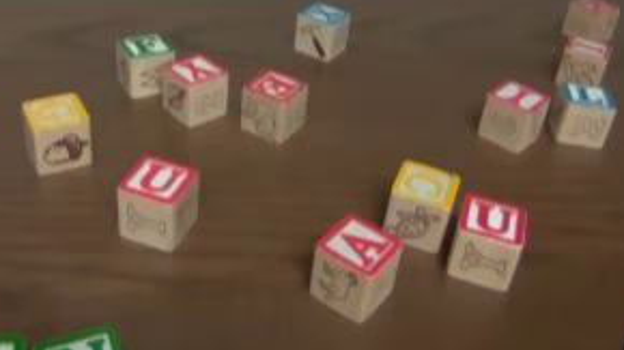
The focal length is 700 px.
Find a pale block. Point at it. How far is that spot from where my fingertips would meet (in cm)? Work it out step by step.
Where the fingertips would meet: at (273, 337), depth ≈ 9.5 cm
Pale block: at (358, 250), depth ≈ 30.7 cm
Ahead = object depth − fingertip depth = 30.7 − 9.5 = 21.2 cm
Right of the fingertips ≈ 3.5 cm
Down from the fingertips ≈ 3.6 cm
Straight-line distance = √(ahead² + right² + down²) = √(21.2² + 3.5² + 3.6²) = 21.8 cm
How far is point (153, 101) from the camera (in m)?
0.447
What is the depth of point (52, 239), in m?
0.338
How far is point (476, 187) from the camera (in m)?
0.402
